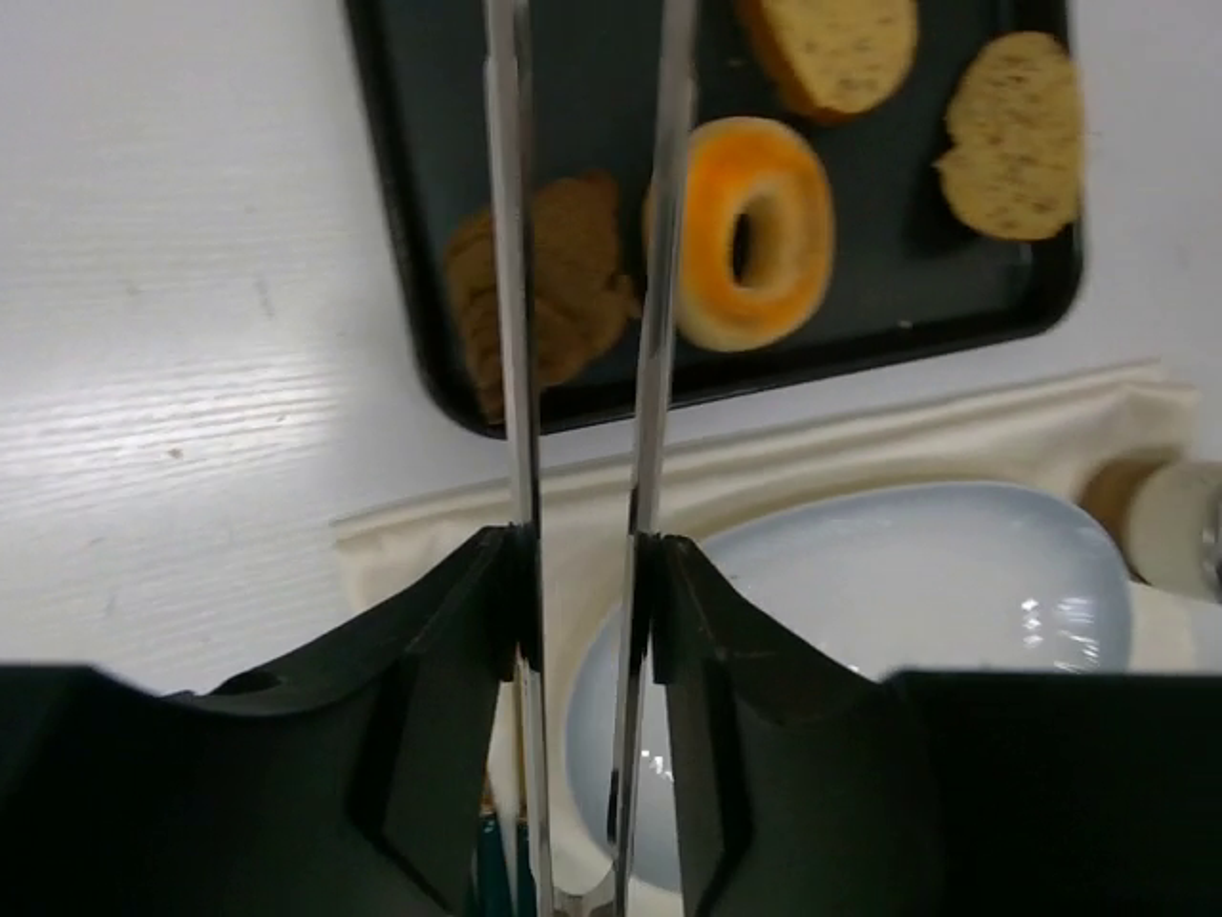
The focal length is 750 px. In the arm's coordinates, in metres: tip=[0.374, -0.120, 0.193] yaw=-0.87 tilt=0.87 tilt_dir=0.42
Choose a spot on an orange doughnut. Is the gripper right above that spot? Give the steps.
Orange doughnut: pixel (753, 172)
Where the gripper would land: (467, 479)
Gap right in the image ≈ 0.111 m
Gap up in the image ≈ 0.126 m
Image right, in the arm's axes = (cos(yaw), sin(yaw)) = (cos(-0.87), sin(-0.87)) = (0.645, -0.764)
Image up, in the arm's axes = (-sin(yaw), cos(yaw)) = (0.764, 0.645)
Move = gap right · image right + gap up · image up = 0.111 · (0.645, -0.764) + 0.126 · (0.764, 0.645) = (0.168, -0.004) m
Goal = tip + move = (0.374, -0.120) + (0.168, -0.004) = (0.542, -0.124) m
Length of the move = √(0.168² + (-0.004)²) = 0.168 m
Lined up (within 0.02 m)? 0.168 ≥ 0.02, so no
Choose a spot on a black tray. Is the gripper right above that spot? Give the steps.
Black tray: pixel (923, 287)
Where the gripper would land: (467, 479)
Gap right in the image ≈ 0.230 m
Gap up in the image ≈ 0.094 m
Image right, in the arm's axes = (cos(yaw), sin(yaw)) = (cos(-0.87), sin(-0.87)) = (0.645, -0.764)
Image up, in the arm's axes = (-sin(yaw), cos(yaw)) = (0.764, 0.645)
Move = gap right · image right + gap up · image up = 0.230 · (0.645, -0.764) + 0.094 · (0.764, 0.645) = (0.220, -0.115) m
Goal = tip + move = (0.374, -0.120) + (0.220, -0.115) = (0.594, -0.235) m
Length of the move = √(0.220² + (-0.115)²) = 0.248 m
Lined up (within 0.02 m)? 0.248 ≥ 0.02, so no
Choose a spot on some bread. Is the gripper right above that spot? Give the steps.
Bread: pixel (837, 56)
Where the gripper would land: (467, 479)
Gap right in the image ≈ 0.158 m
Gap up in the image ≈ 0.186 m
Image right, in the arm's axes = (cos(yaw), sin(yaw)) = (cos(-0.87), sin(-0.87)) = (0.645, -0.764)
Image up, in the arm's axes = (-sin(yaw), cos(yaw)) = (0.764, 0.645)
Move = gap right · image right + gap up · image up = 0.158 · (0.645, -0.764) + 0.186 · (0.764, 0.645) = (0.244, -0.001) m
Goal = tip + move = (0.374, -0.120) + (0.244, -0.001) = (0.618, -0.121) m
Length of the move = √(0.244² + (-0.001)²) = 0.244 m
Lined up (within 0.02 m)? 0.244 ≥ 0.02, so no
